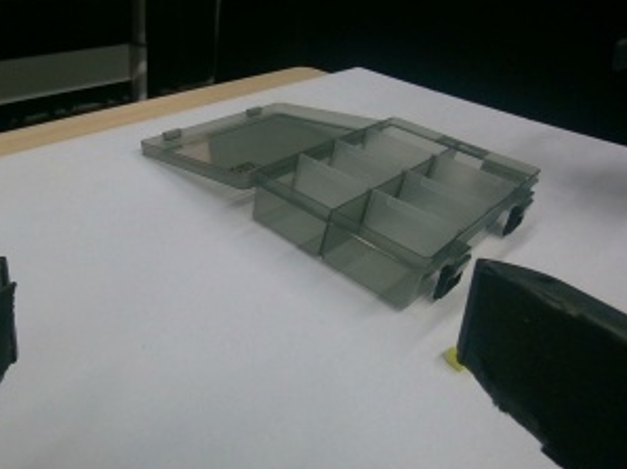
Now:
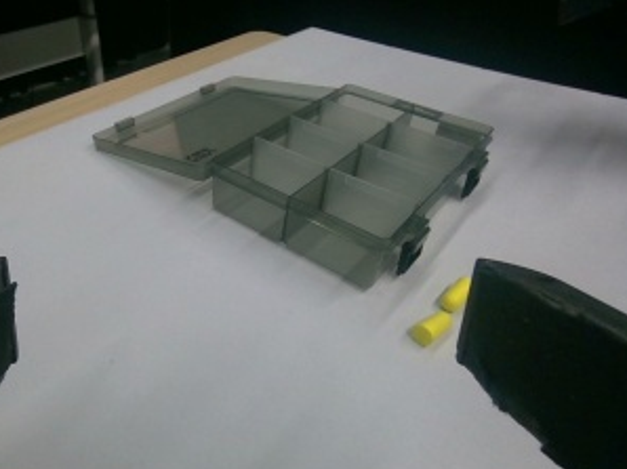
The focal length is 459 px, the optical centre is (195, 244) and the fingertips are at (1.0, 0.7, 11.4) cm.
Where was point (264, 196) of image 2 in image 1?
[307, 208]
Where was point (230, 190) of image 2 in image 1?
[272, 201]
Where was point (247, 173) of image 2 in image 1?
[290, 187]
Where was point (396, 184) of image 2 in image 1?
[439, 210]
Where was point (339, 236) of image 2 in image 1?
[380, 253]
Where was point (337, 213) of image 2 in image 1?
[379, 230]
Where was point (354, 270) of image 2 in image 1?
[391, 289]
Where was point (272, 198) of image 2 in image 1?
[315, 211]
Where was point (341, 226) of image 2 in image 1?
[383, 242]
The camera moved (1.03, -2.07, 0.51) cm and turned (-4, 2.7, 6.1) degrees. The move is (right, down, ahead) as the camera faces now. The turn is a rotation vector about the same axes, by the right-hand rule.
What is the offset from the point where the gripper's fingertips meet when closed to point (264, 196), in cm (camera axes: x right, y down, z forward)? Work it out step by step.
Same point in image 1: (307, 208)
Lens distortion: small
Without the rotation = (307, 208) rotated by (4, -2.7, -6.1) degrees = (279, 166)
Disparity in y = 166 - 196 = -30 px
Pixels from centre = 166 - 244 = -78 px
Depth = (focal length · move down - pixels from centre · move ahead) / disparity = (459 · (-2.07) - (-78) · 0.51) / (-30) = (-950.13 - (-39.78)) / (-30) = -910.35 / (-30) = 30.3 cm
Right of the camera = (x - centre x) · depth / focal length = (264 - 195) · 30.3 / 459 = 4.6 cm
Down from the camera = (y - centre y) · depth / focal length = (196 - 244) · 30.3 / 459 = -3.2 cm
Offset = (right, down, depth) - fingertips = (4.6, -3.2, 30.3) - (1.0, 0.7, 11.4) = (3.6, -3.9, 18.9) cm
Is that point where the fingertips would close? no
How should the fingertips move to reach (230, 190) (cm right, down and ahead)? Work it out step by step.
Same point in image 1: (272, 201)
Lens distortion: small
Without the rotation = (272, 201) rotated by (4, -2.7, -6.1) degrees = (244, 162)
Disparity in y = 162 - 190 = -28 px
Pixels from centre = 162 - 244 = -82 px
Depth = (focal length · move down - pixels from centre · move ahead) / disparity = (459 · (-2.07) - (-82) · 0.51) / (-28) = (-950.13 - (-41.82)) / (-28) = -908.31 / (-28) = 32.4 cm
Right of the camera = (x - centre x) · depth / focal length = (230 - 195) · 32.4 / 459 = 2.5 cm
Down from the camera = (y - centre y) · depth / focal length = (190 - 244) · 32.4 / 459 = -3.8 cm
Offset = (right, down, depth) - fingertips = (2.5, -3.8, 32.4) - (1.0, 0.7, 11.4) = (1.5, -4.5, 21.0) cm
Is that point where the fingertips would close? no
